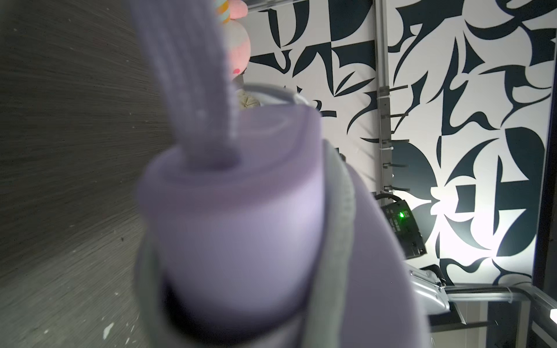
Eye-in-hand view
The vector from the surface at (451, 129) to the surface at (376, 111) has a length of 24.8 centimeters.
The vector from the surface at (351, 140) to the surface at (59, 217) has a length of 68.7 centimeters.
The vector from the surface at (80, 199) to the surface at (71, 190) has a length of 0.9 centimeters.
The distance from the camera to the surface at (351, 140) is 68.7 centimeters.
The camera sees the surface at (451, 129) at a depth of 64.1 centimeters.
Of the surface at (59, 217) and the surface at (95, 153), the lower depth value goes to the surface at (59, 217).
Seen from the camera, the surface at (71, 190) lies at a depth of 16.2 centimeters.
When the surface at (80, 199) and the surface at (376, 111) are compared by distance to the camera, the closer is the surface at (80, 199).
